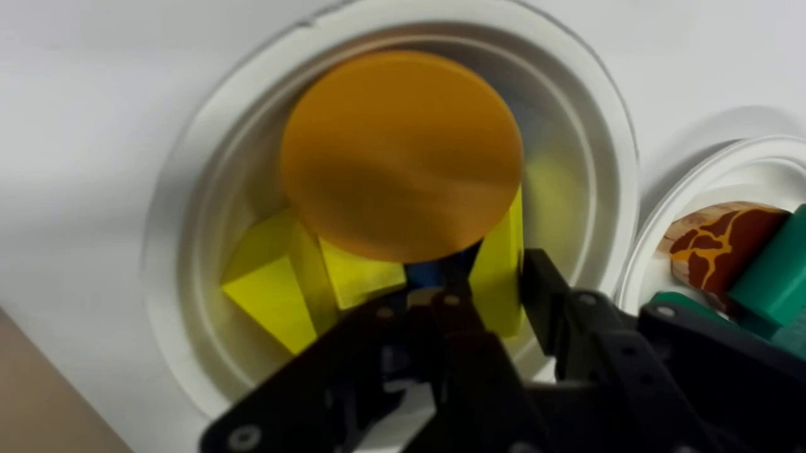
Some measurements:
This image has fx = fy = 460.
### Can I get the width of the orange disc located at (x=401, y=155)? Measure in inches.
Something like 2.8 in.

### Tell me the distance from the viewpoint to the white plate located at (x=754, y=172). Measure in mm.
Roughly 247 mm.

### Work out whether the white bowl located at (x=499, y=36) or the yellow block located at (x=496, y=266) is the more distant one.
The farther one is the yellow block.

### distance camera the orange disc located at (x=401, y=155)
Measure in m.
Roughly 0.135 m.

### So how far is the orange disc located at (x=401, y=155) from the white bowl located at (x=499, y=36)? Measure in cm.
The distance is about 4.5 cm.

